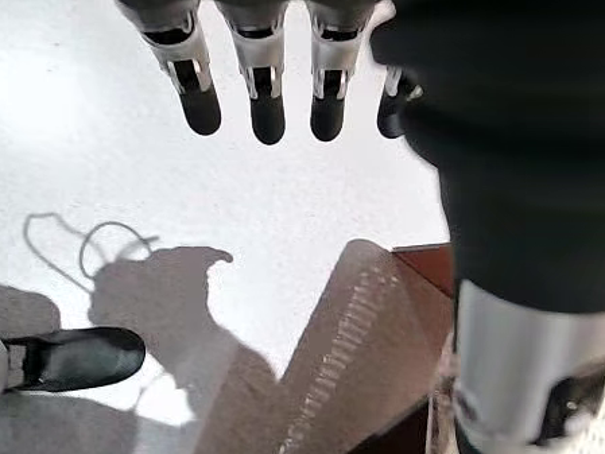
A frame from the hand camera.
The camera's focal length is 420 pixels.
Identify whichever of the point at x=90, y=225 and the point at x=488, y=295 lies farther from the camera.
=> The point at x=90, y=225
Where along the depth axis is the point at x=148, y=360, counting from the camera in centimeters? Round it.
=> About 49 cm
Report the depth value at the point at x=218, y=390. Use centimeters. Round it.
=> About 51 cm
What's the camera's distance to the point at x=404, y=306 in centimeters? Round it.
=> About 64 cm
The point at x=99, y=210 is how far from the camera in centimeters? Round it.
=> About 51 cm
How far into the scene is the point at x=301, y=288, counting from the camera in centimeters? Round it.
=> About 58 cm
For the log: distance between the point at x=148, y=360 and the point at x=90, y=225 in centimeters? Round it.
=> About 18 cm
